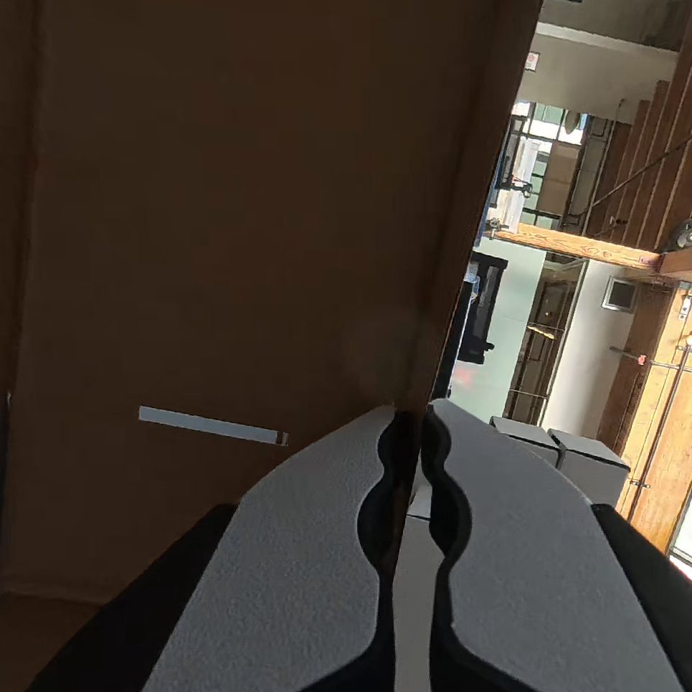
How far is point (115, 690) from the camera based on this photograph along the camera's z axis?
0.064 meters

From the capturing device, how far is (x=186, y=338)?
150 millimetres

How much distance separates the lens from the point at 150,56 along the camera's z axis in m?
0.144

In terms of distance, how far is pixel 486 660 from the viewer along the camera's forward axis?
0.063 metres

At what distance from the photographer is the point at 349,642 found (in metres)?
0.067

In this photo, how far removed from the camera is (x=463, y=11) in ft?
0.437

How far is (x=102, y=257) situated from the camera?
0.150 metres

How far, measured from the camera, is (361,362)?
0.477ft
